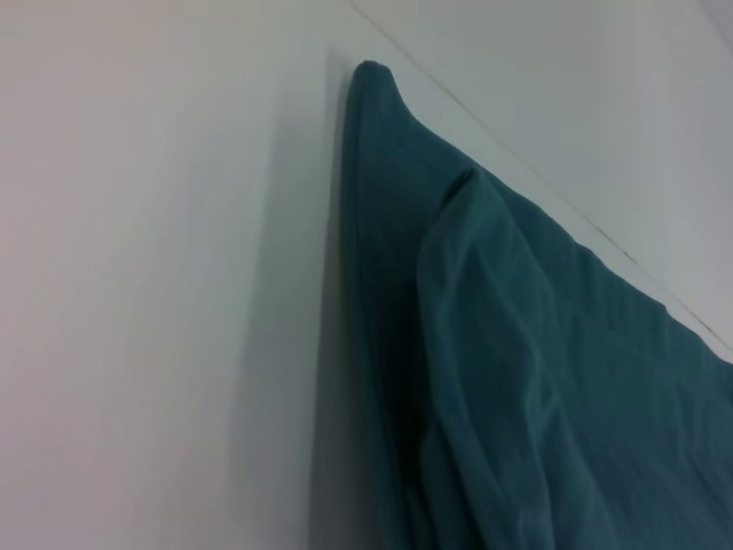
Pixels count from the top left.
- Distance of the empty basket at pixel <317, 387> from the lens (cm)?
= no empty basket in this image
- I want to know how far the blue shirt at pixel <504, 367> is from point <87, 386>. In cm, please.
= 14.4
